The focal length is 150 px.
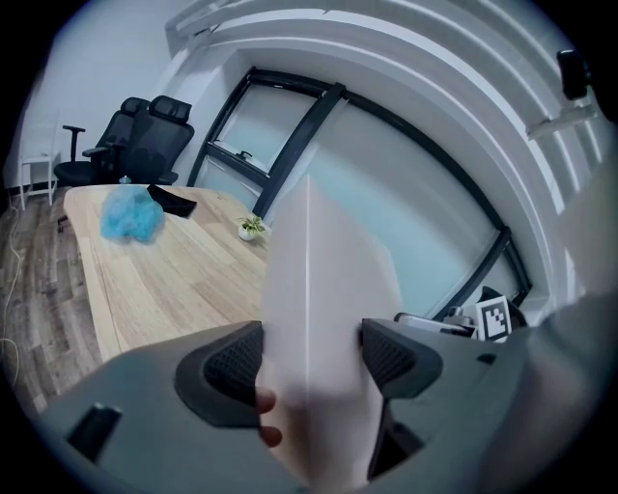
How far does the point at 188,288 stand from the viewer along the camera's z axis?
0.229 meters

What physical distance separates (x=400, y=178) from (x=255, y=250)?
98.2cm

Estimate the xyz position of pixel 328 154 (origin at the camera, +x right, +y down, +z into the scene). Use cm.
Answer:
(12.9, -65.5, 91.7)

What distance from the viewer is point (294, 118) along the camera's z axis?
892 mm

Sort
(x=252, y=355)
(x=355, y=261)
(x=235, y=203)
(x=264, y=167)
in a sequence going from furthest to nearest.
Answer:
(x=264, y=167), (x=235, y=203), (x=355, y=261), (x=252, y=355)

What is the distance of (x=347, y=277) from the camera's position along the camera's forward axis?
103mm

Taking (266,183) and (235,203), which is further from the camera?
(266,183)

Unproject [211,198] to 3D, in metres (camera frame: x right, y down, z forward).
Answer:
(-0.477, -0.241, 0.607)

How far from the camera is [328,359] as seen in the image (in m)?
0.068

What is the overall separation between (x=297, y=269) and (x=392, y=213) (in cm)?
101.1

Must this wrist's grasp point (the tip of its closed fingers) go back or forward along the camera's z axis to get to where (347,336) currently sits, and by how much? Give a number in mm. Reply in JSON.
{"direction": "back", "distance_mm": 26}

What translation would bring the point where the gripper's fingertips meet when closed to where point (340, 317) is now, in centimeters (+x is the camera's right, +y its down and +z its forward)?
(1.1, -0.9, -2.4)

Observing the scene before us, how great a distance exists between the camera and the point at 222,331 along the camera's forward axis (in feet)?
0.206

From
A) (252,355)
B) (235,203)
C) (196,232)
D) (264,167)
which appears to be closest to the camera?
(252,355)

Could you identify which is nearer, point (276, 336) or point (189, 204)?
point (276, 336)

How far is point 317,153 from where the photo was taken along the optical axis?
935 millimetres

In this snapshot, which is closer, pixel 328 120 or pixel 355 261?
pixel 355 261

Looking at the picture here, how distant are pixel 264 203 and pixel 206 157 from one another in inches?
36.48

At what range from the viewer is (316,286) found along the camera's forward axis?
8.3cm

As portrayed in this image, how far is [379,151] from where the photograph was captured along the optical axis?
2.709 ft

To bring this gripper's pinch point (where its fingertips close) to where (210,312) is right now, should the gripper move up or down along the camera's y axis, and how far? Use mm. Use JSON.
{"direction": "down", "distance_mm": 65}

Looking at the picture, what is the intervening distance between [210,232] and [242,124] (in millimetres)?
1254

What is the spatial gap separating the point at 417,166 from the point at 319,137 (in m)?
0.713

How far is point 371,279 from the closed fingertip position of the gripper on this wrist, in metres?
0.054

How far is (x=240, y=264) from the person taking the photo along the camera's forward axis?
380mm

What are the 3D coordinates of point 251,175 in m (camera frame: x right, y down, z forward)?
(-0.462, -0.573, 1.029)

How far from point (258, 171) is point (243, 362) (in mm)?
1203
